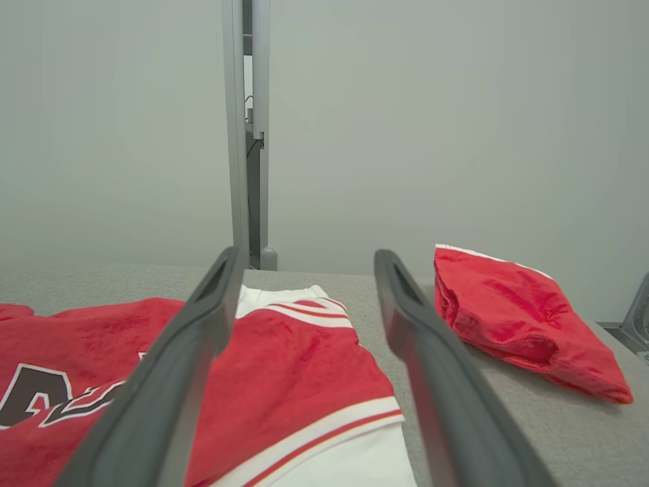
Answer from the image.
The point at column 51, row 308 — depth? Around 31.7 centimetres.
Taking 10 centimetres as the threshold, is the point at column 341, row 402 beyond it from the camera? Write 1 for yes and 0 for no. 1
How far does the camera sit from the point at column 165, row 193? Around 69.7 centimetres.
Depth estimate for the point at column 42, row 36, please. Around 56.4 centimetres.
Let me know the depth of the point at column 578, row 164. Around 71.3 centimetres.
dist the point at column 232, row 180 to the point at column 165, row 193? Around 14.9 centimetres.
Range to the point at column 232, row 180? Around 69.6 centimetres.
